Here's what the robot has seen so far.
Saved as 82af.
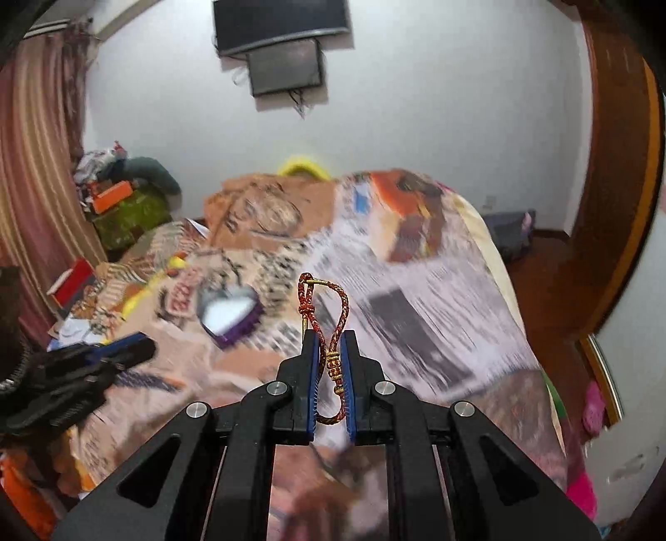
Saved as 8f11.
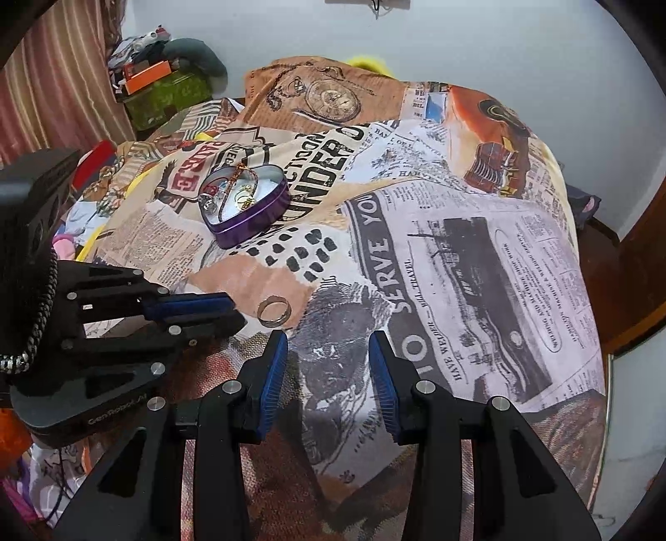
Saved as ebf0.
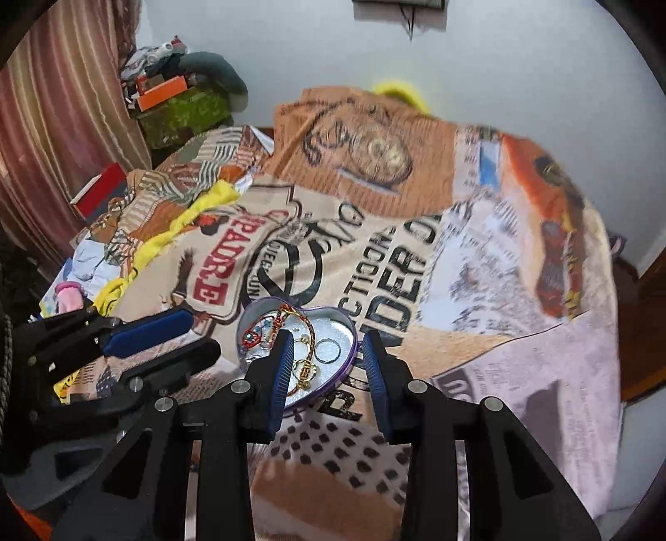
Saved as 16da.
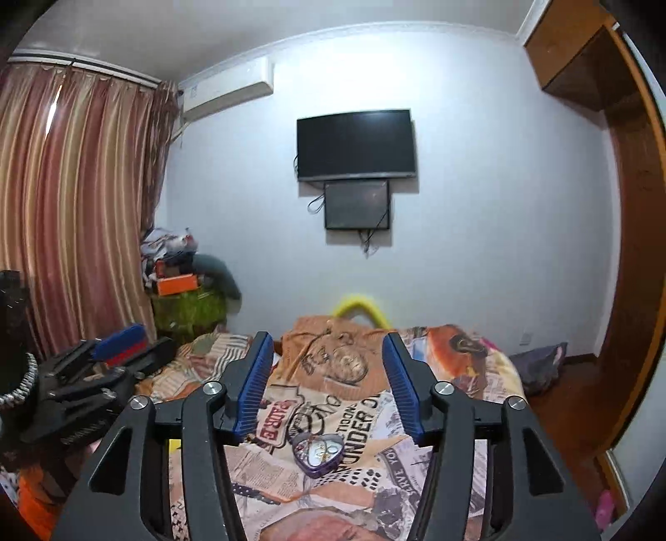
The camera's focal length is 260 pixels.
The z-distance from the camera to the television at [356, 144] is 1374 millimetres.
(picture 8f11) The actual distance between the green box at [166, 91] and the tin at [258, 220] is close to 1488 millimetres.
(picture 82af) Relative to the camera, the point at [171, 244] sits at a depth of 983 millimetres.
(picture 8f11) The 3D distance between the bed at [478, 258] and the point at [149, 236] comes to 339 millimetres.
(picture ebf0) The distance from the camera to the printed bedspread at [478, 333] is 192 millimetres.
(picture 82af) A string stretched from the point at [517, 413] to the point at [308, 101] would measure 1497 millimetres.
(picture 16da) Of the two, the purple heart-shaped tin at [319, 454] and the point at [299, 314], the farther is the point at [299, 314].
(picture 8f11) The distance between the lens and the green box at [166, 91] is 968 millimetres.
